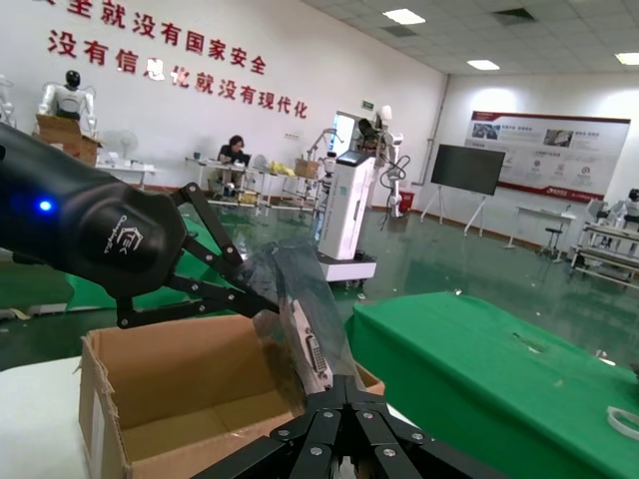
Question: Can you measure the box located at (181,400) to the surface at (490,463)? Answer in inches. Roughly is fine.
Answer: Roughly 28 inches.

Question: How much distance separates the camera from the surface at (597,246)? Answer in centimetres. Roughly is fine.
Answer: Around 578 centimetres.

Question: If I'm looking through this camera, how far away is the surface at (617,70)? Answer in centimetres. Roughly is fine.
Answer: It's roughly 604 centimetres from the lens.

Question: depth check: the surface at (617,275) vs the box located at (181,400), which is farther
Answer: Looks like the surface at (617,275).

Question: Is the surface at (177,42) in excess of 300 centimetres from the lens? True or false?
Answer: true

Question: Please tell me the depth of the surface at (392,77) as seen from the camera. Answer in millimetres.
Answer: 7568 millimetres.

